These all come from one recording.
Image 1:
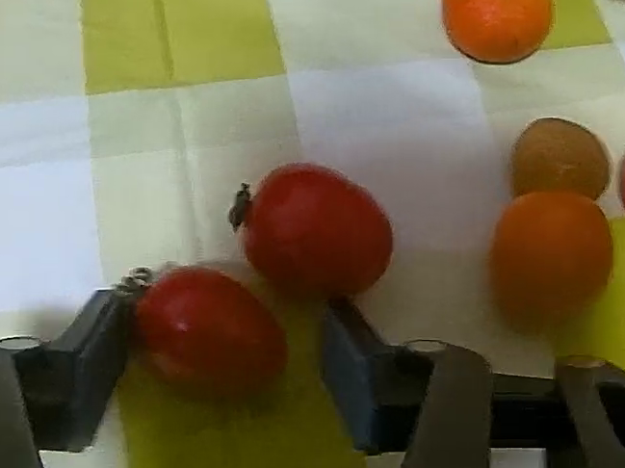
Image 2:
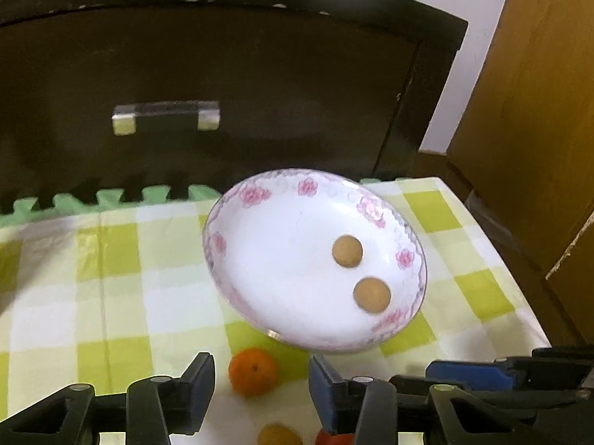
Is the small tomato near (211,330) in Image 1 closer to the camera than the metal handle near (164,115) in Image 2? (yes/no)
yes
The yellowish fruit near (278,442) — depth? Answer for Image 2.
21.1 cm
